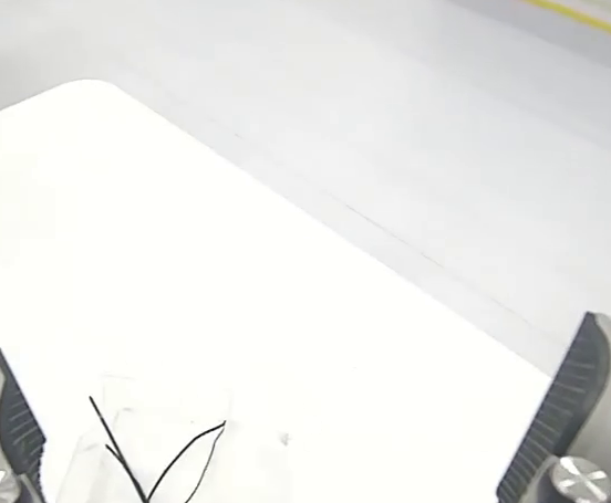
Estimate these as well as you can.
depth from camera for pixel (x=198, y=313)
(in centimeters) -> approx. 43.5 centimeters
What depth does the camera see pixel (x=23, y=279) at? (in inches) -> approx. 17.7 inches
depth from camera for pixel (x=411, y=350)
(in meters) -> approx. 0.422 meters
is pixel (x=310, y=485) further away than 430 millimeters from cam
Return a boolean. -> false
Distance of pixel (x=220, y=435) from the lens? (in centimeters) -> approx. 36.1 centimeters
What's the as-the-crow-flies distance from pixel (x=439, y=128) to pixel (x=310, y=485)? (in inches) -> approx. 71.0 inches
